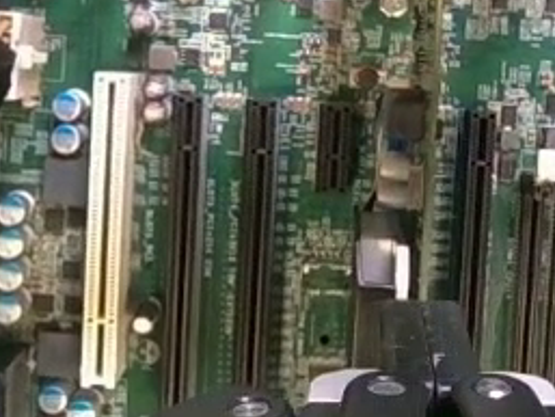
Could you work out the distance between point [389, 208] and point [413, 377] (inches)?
2.4 in.
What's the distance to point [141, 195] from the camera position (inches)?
9.7 in.
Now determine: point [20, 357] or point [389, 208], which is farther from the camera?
Point [20, 357].
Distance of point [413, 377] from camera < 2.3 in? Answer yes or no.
No.
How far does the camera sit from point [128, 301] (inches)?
9.9 in.
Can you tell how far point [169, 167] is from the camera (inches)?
9.5 in.
